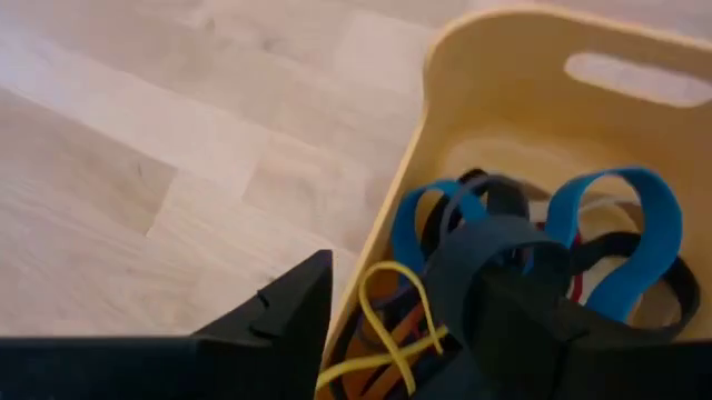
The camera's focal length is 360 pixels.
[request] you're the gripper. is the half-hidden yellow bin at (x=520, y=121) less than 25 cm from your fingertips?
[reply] yes
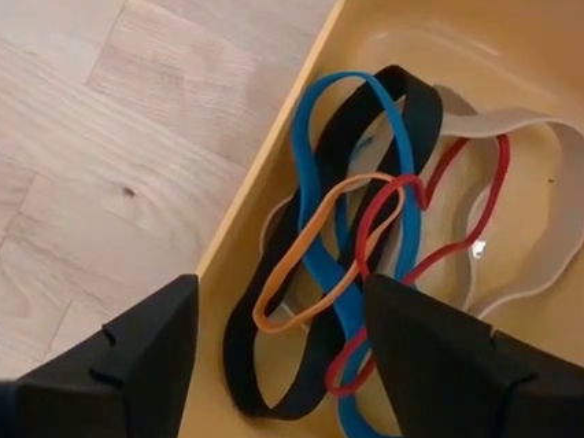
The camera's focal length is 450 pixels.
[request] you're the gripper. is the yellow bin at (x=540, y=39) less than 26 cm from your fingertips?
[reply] yes
